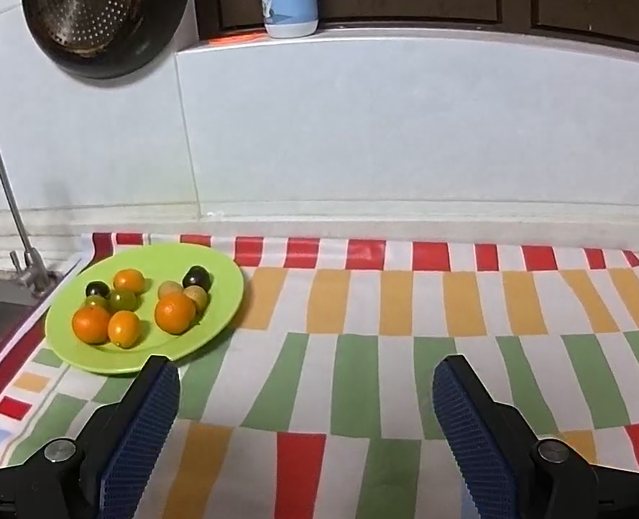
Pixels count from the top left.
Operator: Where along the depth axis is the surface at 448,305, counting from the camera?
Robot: From where the picture was taken, the surface at 448,305 is about 16.9 in away.
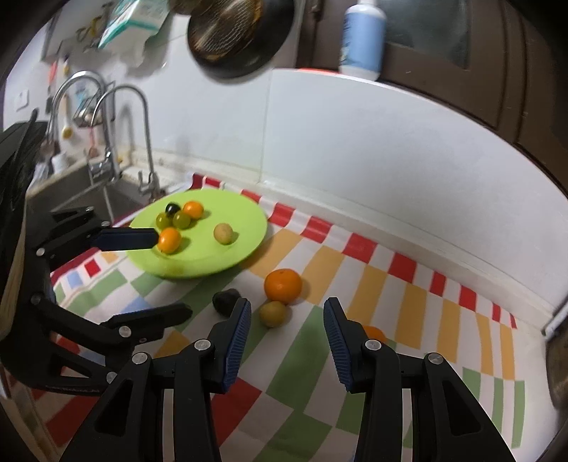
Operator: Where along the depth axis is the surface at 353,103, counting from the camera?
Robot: From where the picture was taken, the surface at 353,103 is about 9.5 in away.
